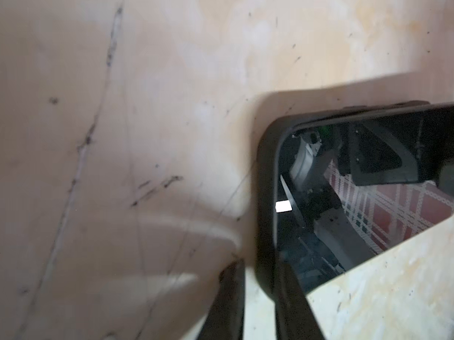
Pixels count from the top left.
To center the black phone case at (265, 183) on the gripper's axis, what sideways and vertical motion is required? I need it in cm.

right by 0.3; up by 2.9

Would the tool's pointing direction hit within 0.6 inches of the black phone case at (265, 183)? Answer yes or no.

no

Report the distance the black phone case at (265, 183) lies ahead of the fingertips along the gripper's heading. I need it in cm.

1.6

